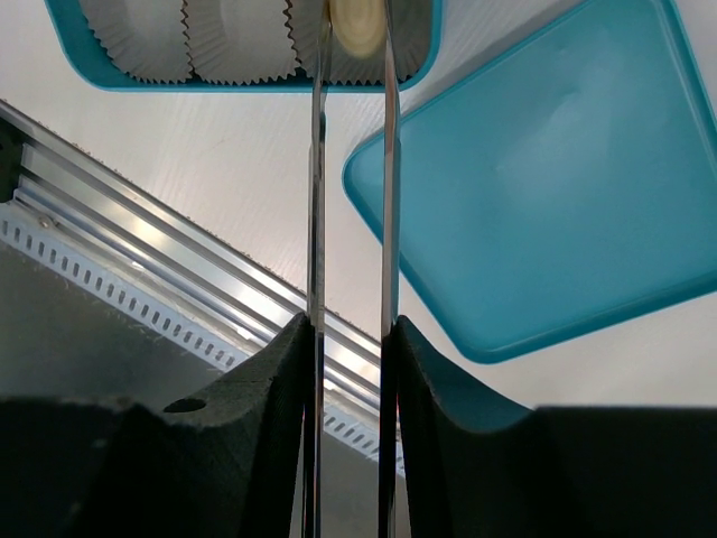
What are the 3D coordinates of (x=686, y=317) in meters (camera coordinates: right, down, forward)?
(0.213, 0.032, 0.284)

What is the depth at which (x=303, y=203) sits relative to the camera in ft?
0.975

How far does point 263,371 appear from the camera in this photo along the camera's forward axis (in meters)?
0.092

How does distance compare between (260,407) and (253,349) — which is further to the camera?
(253,349)

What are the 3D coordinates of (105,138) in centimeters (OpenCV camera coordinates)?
(-17.7, -9.1, 30.3)

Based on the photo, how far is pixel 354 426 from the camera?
41.0 cm

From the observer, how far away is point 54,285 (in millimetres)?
394

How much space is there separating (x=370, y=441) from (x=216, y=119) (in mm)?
312

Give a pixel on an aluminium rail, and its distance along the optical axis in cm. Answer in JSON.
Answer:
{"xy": [169, 237], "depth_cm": 33.7}

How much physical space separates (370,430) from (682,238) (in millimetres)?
292

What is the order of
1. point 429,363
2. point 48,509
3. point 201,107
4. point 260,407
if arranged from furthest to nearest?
1. point 201,107
2. point 429,363
3. point 260,407
4. point 48,509

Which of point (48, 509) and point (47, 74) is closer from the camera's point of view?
point (48, 509)

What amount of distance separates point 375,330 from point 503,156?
0.533ft

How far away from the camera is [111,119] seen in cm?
29.4

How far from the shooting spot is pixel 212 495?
0.053 m

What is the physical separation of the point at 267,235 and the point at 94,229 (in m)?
0.148

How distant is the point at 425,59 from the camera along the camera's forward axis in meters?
0.201

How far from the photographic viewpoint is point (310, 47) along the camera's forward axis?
21.7 centimetres

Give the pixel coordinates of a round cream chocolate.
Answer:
(356, 22)
